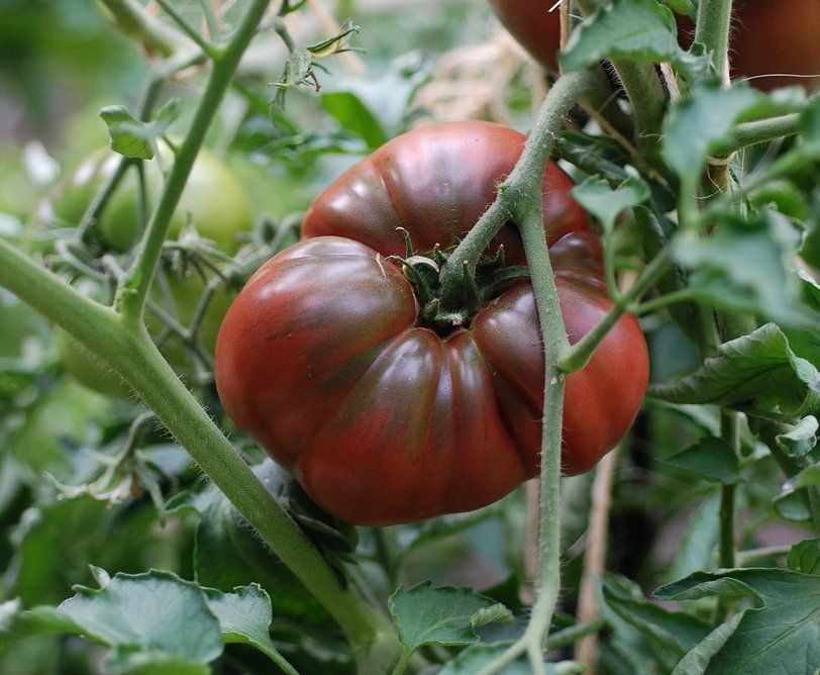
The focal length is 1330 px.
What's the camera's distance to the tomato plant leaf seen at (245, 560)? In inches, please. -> Relative to the camera, the tomato plant leaf seen at (245, 560) sits at a depth of 14.2 inches.
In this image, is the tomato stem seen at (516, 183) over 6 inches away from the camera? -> yes
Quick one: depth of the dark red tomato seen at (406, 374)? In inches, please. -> From the viewpoint of this photo, the dark red tomato seen at (406, 374) is 12.3 inches away.
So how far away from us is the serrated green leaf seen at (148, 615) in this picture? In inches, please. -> In this image, the depth of the serrated green leaf seen at (148, 615) is roughly 11.0 inches.
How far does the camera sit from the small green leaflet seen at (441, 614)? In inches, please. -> The estimated depth of the small green leaflet seen at (441, 614) from the camera is 12.4 inches.
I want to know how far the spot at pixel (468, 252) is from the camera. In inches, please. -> The distance between the lens and the spot at pixel (468, 252) is 12.5 inches.
